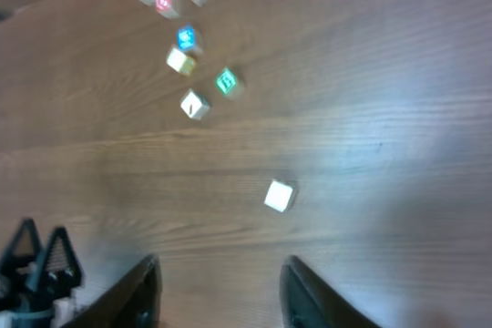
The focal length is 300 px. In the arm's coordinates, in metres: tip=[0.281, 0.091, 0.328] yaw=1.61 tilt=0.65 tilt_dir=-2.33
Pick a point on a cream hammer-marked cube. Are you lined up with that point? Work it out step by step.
Cream hammer-marked cube: pixel (281, 192)
Where the gripper would land if it went straight down: (339, 193)
Offset right in the image ≈ -0.069 m
Offset up in the image ≈ 0.002 m
Image right, in the arm's axes = (cos(yaw), sin(yaw)) = (cos(1.61), sin(1.61)) = (-0.039, 0.999)
Image up, in the arm's axes = (-sin(yaw), cos(yaw)) = (-0.999, -0.039)
Move = offset right · image right + offset up · image up = -0.069 · (-0.039, 0.999) + 0.002 · (-0.999, -0.039) = (0.001, -0.069) m
Goal = tip + move = (0.281, 0.091) + (0.001, -0.069) = (0.282, 0.022) m
Distance to move = √(0.001² + (-0.069)²) = 0.069 m
Lined up (within 0.02 m)? 0.069 ≥ 0.02, so no
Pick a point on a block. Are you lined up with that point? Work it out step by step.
Block: pixel (195, 105)
Where the gripper would land if it went straight down: (339, 193)
Offset right in the image ≈ -0.210 m
Offset up in the image ≈ 0.133 m
Image right, in the arm's axes = (cos(yaw), sin(yaw)) = (cos(1.61), sin(1.61)) = (-0.039, 0.999)
Image up, in the arm's axes = (-sin(yaw), cos(yaw)) = (-0.999, -0.039)
Move = offset right · image right + offset up · image up = -0.210 · (-0.039, 0.999) + 0.133 · (-0.999, -0.039) = (-0.125, -0.215) m
Goal = tip + move = (0.281, 0.091) + (-0.125, -0.215) = (0.156, -0.124) m
Distance to move = √((-0.125)² + (-0.215)²) = 0.249 m
Lined up (within 0.02 m)? 0.249 ≥ 0.02, so no
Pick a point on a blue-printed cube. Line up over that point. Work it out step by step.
Blue-printed cube: pixel (189, 35)
Where the gripper would land if it went straight down: (339, 193)
Offset right in the image ≈ -0.221 m
Offset up in the image ≈ 0.246 m
Image right, in the arm's axes = (cos(yaw), sin(yaw)) = (cos(1.61), sin(1.61)) = (-0.039, 0.999)
Image up, in the arm's axes = (-sin(yaw), cos(yaw)) = (-0.999, -0.039)
Move = offset right · image right + offset up · image up = -0.221 · (-0.039, 0.999) + 0.246 · (-0.999, -0.039) = (-0.237, -0.230) m
Goal = tip + move = (0.281, 0.091) + (-0.237, -0.230) = (0.044, -0.139) m
Distance to move = √((-0.237)² + (-0.230)²) = 0.330 m
Lined up before the move (within 0.02 m)? 0.330 ≥ 0.02, so no
